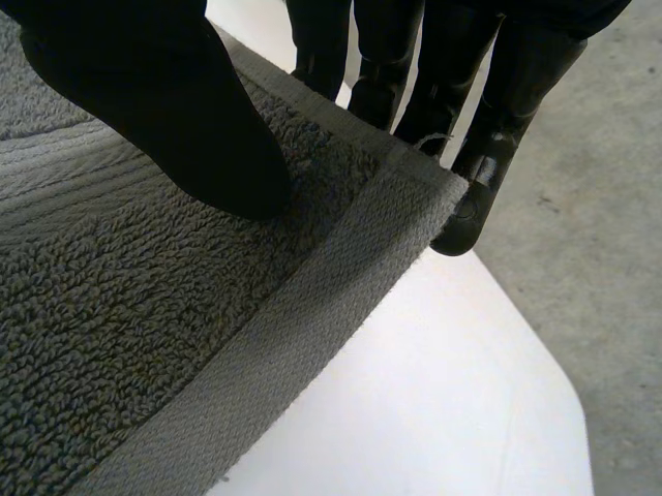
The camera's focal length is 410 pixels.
Q1. What is the distance between the point at 630,252 and the point at 630,339, measured point to point, in inches? Answer in JSON.
A1. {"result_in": 4.3}

Q2. What's the camera depth reading for the point at 635,31, in inches? Answer in JSON.
A2. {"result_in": 16.4}

Q3. Looking at this photo, what's the depth of the point at 579,112, in inches? Answer in JSON.
A3. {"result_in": 18.0}

Q4. distance from the point at 561,292 to the point at 613,231, in inches? Answer in JSON.
A4. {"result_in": 3.8}

Q5. Report the depth value at the point at 630,252. (in inches) Answer in JSON.
A5. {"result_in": 18.4}

Q6. Find the distance between the point at 579,112 and the point at 635,31. (in inches) Answer in JSON.
A6. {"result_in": 3.4}

Q7. Distance of the point at 540,280 from the lens, in inches? Answer in JSON.
A7. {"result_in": 20.6}

